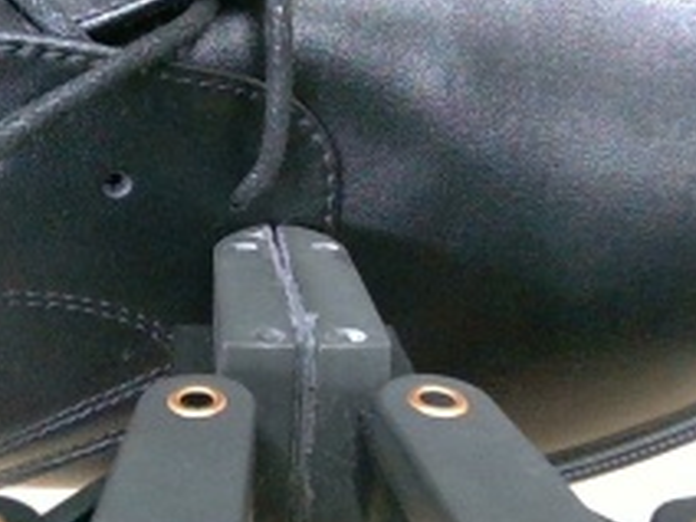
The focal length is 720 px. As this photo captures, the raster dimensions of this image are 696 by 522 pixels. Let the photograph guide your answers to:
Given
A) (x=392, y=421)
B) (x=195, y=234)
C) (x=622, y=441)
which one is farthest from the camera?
(x=622, y=441)

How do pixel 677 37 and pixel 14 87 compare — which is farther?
pixel 677 37

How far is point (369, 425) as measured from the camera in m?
0.077

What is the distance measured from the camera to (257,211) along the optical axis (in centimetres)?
10.7

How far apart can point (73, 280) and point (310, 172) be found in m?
0.038

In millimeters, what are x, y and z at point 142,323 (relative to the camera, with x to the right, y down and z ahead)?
(-31, 10, 106)

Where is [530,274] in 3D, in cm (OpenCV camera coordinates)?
(2.7, 0.2, 11.8)

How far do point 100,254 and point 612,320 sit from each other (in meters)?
0.083

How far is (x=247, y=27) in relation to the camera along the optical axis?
0.315 feet

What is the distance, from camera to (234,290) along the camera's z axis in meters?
0.088

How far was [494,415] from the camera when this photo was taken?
74mm

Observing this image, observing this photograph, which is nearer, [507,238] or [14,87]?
[14,87]

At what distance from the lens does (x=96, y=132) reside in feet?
0.300

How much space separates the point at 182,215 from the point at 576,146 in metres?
0.058

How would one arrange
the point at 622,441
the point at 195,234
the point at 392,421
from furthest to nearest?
the point at 622,441, the point at 195,234, the point at 392,421

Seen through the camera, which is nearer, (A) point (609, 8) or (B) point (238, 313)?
(B) point (238, 313)

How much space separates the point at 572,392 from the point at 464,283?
35 mm

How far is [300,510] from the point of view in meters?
0.083

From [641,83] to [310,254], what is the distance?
5.5 centimetres

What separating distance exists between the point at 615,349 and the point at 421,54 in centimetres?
6.2

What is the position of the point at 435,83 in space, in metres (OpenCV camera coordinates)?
(0.012, -0.025, 0.105)

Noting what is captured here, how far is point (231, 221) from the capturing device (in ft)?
0.347

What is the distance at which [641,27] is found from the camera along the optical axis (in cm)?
11.2
